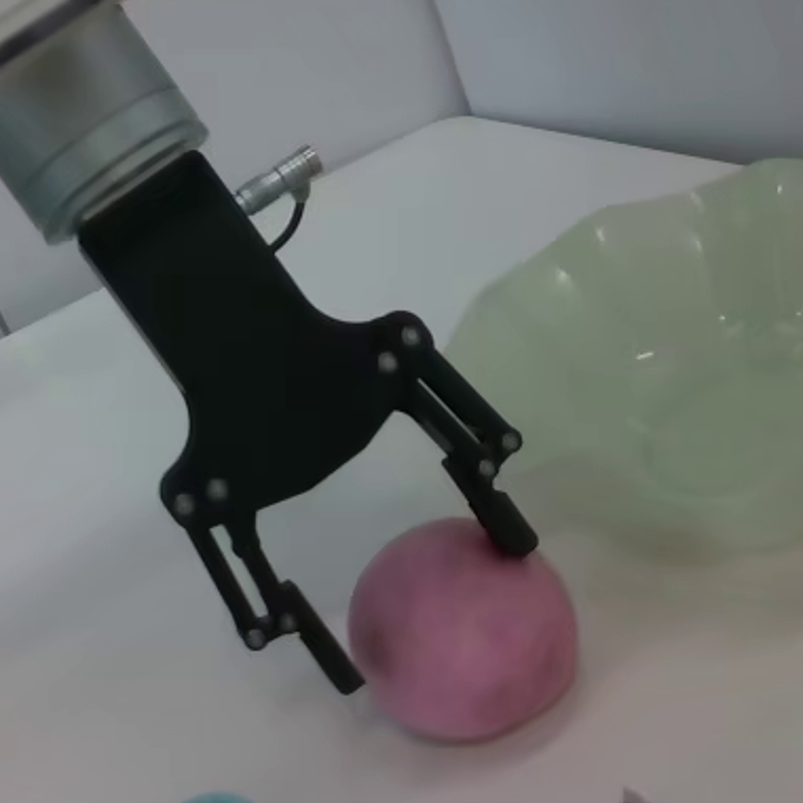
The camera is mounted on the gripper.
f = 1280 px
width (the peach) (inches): 2.5
